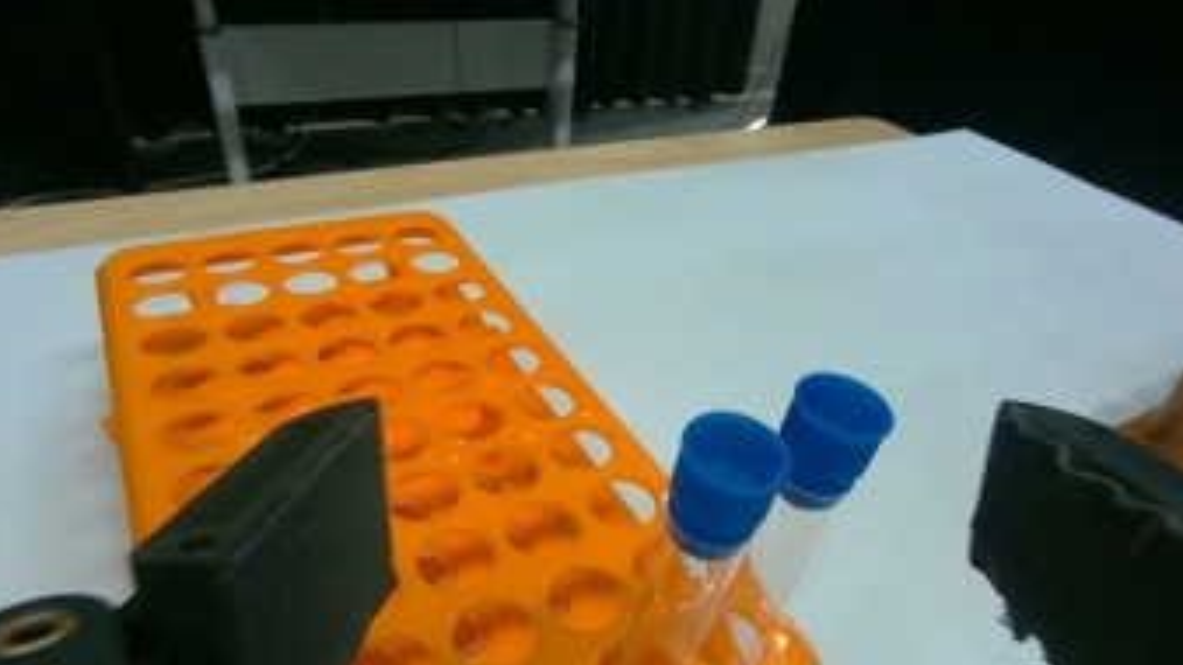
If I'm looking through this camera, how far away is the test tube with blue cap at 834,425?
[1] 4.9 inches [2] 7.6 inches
[1] 4.9 inches
